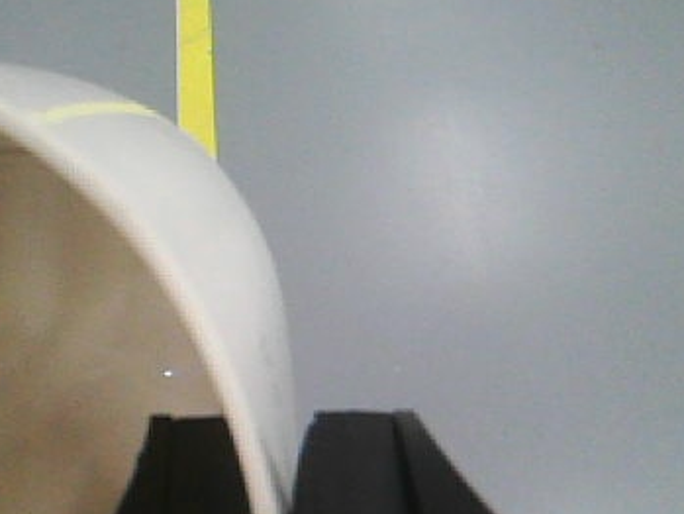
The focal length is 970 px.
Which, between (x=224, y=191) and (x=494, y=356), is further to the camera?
(x=494, y=356)

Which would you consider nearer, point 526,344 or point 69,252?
point 69,252

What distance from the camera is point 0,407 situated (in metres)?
0.19

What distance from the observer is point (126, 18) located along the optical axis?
112.7 centimetres

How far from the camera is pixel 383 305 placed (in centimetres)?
129.6

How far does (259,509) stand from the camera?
3.70 inches

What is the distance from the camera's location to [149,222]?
0.349ft

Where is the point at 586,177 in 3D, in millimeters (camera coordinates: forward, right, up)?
(1409, 349, 114)

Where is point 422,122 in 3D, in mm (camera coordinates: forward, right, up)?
(1447, 119, 201)

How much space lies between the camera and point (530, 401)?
123.3 centimetres

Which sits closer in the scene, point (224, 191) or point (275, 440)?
point (275, 440)

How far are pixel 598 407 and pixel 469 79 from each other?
1.589 feet

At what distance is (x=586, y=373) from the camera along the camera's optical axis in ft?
4.09

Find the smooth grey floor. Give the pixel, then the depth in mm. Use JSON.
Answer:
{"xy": [596, 173], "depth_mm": 1413}

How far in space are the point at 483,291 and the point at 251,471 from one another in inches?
48.10

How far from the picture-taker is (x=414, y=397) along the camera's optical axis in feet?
4.03

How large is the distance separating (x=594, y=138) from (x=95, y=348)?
1.34 m

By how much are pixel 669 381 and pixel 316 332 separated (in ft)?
1.44
